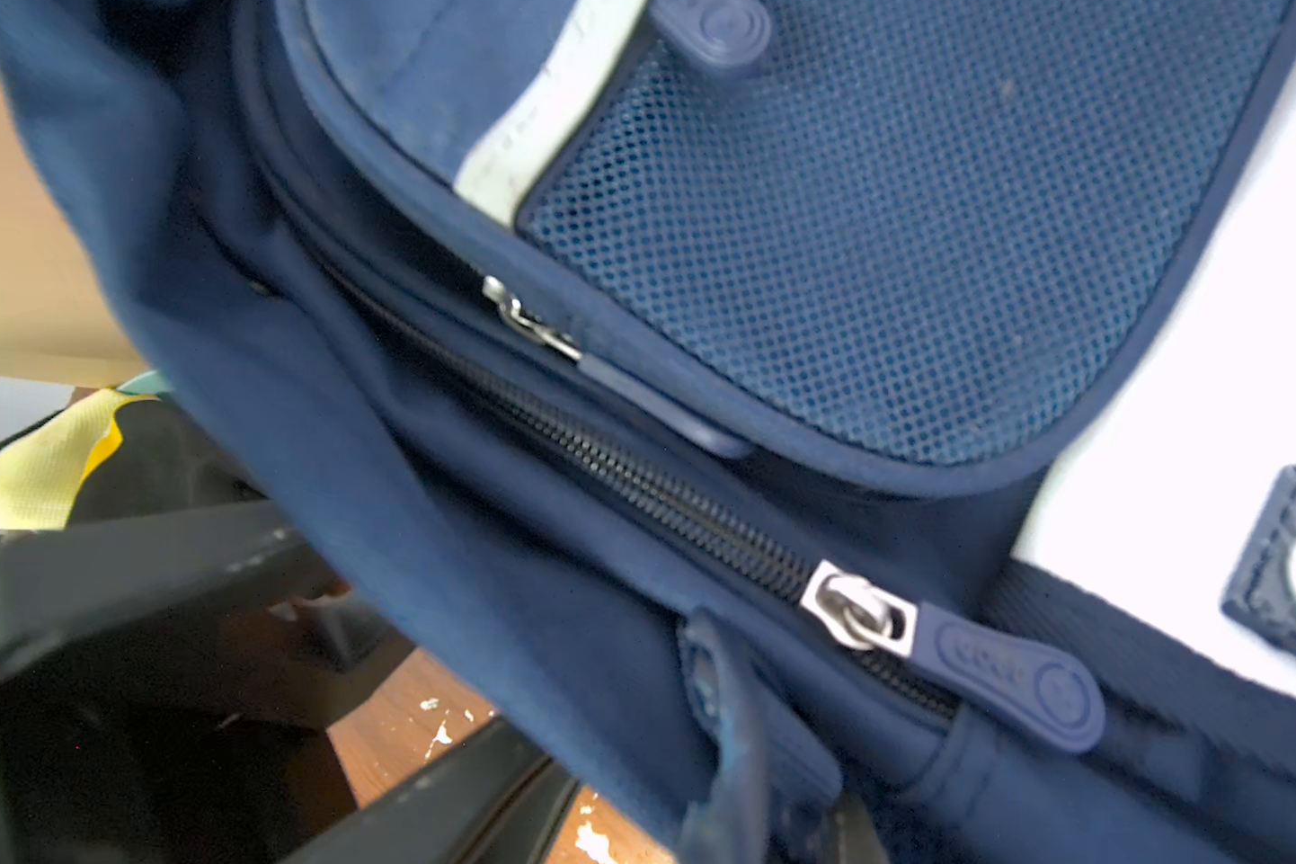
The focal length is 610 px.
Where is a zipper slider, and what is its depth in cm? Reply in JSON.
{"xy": [1031, 682], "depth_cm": 9.8}
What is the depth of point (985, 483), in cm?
10.1
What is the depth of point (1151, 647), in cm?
10.3
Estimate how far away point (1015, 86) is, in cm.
11.0
